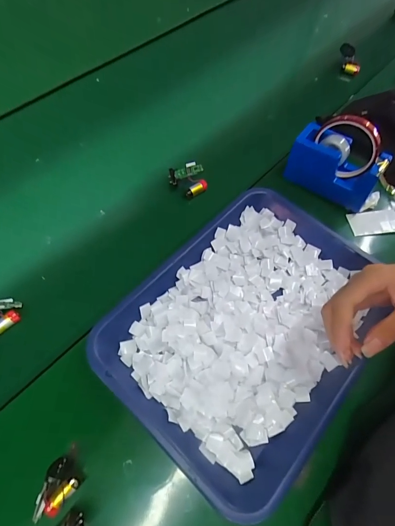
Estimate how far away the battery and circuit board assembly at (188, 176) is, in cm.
47.4
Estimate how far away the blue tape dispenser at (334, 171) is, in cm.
44.7
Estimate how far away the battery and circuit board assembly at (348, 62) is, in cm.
65.9
